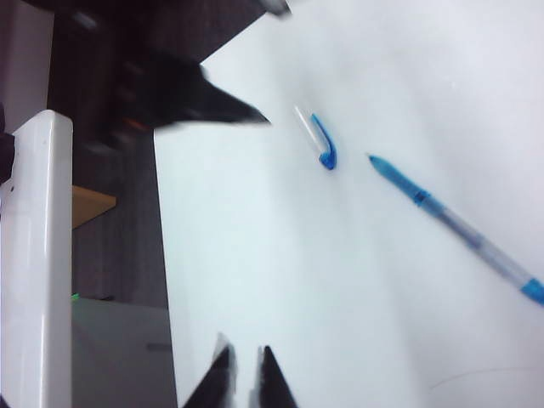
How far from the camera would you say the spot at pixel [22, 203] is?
Maybe 385 mm.
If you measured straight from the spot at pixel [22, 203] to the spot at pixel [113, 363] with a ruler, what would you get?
They're about 216 mm apart.
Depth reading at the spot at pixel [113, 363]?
Its depth is about 467 mm.
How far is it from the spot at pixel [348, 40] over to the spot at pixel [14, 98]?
My estimate is 1911 mm.
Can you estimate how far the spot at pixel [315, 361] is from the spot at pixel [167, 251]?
I'd say 177 mm.
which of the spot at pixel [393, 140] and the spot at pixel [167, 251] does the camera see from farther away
The spot at pixel [167, 251] lies farther out.
